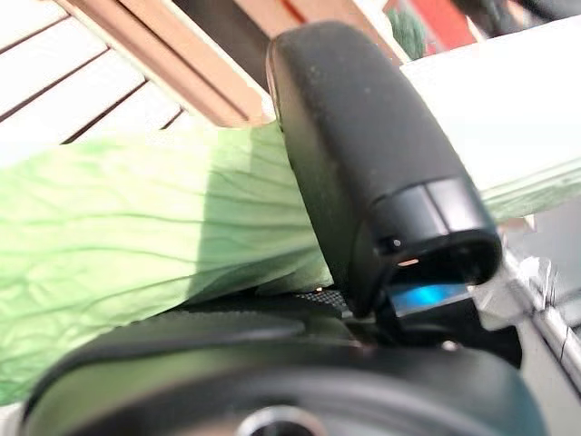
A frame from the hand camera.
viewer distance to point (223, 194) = 91 millimeters
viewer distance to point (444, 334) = 55 millimeters
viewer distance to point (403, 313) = 56 millimeters
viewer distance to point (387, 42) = 355 millimeters
